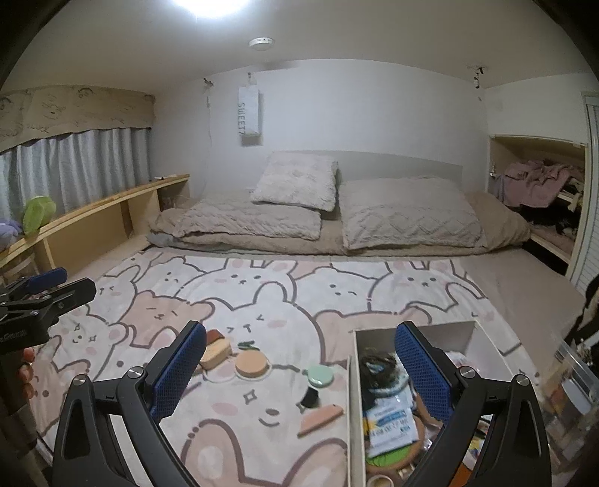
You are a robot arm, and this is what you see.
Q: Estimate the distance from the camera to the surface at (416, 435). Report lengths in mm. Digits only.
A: 190
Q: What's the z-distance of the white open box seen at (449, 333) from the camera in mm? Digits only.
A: 366
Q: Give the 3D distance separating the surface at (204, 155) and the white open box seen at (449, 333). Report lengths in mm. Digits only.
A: 1464
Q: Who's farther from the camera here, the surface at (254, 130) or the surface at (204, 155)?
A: surface at (204, 155)
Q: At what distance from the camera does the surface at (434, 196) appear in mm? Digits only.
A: 943
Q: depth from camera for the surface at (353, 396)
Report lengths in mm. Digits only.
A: 300
